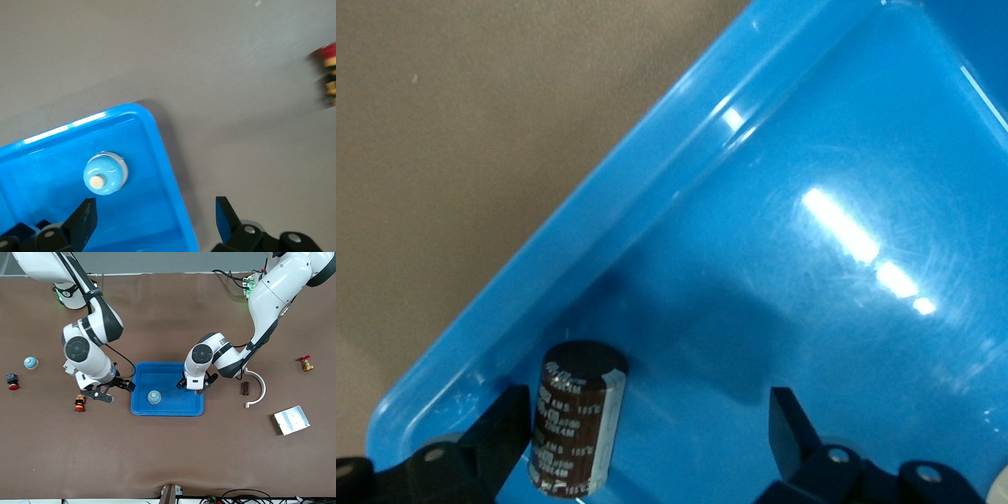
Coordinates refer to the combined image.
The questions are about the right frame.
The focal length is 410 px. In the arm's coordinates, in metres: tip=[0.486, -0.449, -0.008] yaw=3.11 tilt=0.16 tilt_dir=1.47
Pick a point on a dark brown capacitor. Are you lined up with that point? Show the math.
Dark brown capacitor: at (576, 419)
Going straight down, the gripper lands at: (649, 410)
Offset right in the image ≈ -0.021 m
Offset up in the image ≈ 0.017 m (measured in the arm's xy plane; from this camera angle, the point appears below the landing spot)
Image right, in the arm's axes = (cos(yaw), sin(yaw)) = (cos(3.11), sin(3.11)) = (-1.000, 0.032)
Image up, in the arm's axes = (-sin(yaw), cos(yaw)) = (-0.032, -1.000)
Move = offset right × image right + offset up × image up = -0.021 × (-1.000, 0.032) + 0.017 × (-0.032, -1.000) = (0.020, -0.018) m
New position = tip + move = (0.486, -0.449) + (0.020, -0.018) = (0.506, -0.467) m
Length of the move = √(0.020² + (-0.018)²) = 0.027 m
Lined up (within 0.02 m)? 0.027 ≥ 0.02, so no
